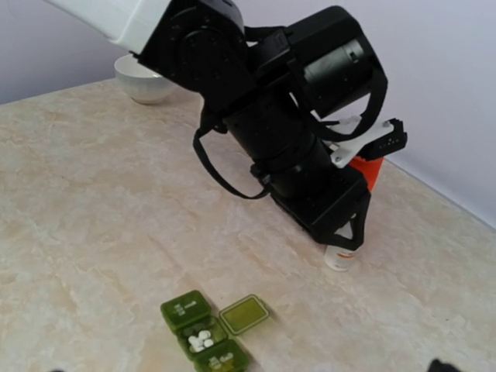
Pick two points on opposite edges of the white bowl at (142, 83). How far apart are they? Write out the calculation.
Physical size ≈ 10.4 cm
Edge pixels: (114, 65), (164, 98)
Size in the image = √((164 − 114)² + (98 − 65)²) = 60 px
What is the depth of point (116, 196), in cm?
47.8
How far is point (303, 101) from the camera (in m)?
0.29
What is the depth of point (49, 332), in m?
0.32
